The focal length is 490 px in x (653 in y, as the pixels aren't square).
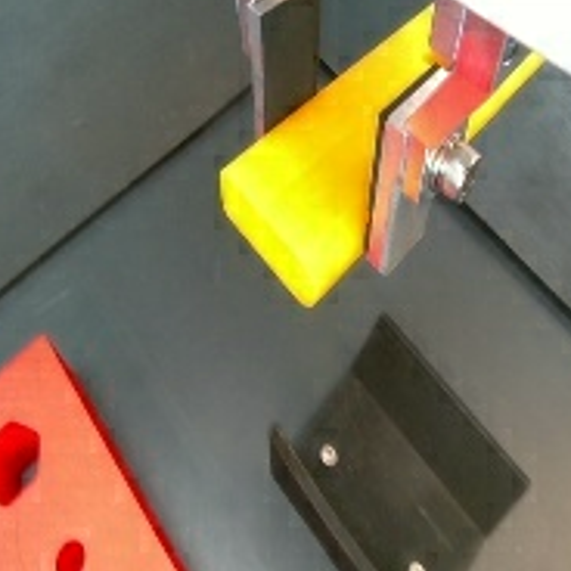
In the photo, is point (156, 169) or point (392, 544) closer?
point (392, 544)

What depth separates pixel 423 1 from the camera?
402mm

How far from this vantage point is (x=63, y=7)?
357mm

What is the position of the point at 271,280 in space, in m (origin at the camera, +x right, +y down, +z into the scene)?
(-0.010, -0.003, 0.377)

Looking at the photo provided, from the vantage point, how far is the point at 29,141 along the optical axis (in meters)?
0.359

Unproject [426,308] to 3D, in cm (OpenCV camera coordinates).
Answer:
(10.9, 1.3, 37.0)

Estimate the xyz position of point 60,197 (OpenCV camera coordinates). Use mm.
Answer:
(-171, -51, 376)

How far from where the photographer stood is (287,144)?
149mm

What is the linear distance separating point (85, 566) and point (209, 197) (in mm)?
226

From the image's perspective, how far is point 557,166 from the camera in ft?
1.176

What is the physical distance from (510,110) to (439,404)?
19.0 centimetres

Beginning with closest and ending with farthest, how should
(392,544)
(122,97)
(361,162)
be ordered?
(361,162)
(392,544)
(122,97)

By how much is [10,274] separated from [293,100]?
11.66 inches

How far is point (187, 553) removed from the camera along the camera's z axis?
306 mm

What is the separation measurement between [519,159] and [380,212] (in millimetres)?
299

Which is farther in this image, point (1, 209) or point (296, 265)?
point (1, 209)

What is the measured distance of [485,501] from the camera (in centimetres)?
30.0

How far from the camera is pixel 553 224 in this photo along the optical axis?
36.2 centimetres

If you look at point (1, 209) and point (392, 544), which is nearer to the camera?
point (392, 544)

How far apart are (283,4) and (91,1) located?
0.288m

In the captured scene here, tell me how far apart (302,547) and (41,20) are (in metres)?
0.328

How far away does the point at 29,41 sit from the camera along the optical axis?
0.350 metres

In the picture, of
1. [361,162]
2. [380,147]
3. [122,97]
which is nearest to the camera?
[380,147]
